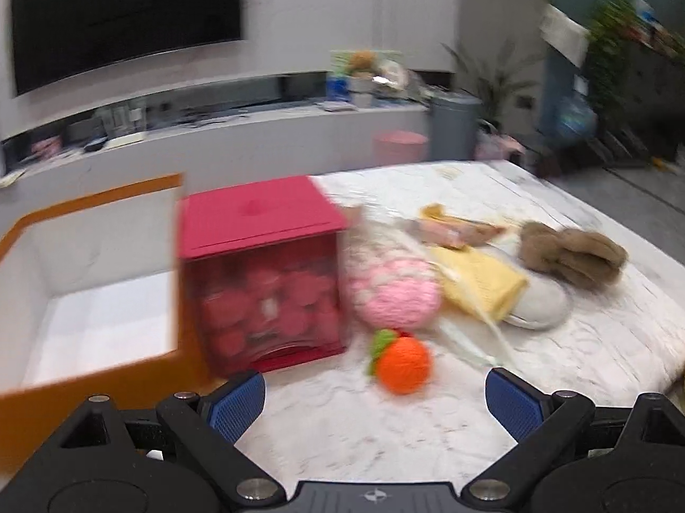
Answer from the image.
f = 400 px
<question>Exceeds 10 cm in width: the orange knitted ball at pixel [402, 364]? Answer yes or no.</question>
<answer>no</answer>
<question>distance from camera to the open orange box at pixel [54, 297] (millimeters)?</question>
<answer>It's about 369 mm away.</answer>
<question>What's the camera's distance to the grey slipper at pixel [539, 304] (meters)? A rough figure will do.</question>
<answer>0.36 m or so.</answer>
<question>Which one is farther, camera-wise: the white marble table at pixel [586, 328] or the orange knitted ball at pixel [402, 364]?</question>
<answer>I'd go with the white marble table.</answer>
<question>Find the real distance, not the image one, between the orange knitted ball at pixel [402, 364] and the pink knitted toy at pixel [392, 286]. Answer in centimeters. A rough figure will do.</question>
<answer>Around 7 cm.</answer>
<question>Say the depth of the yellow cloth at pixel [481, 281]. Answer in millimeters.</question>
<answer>Roughly 364 mm from the viewpoint.</answer>
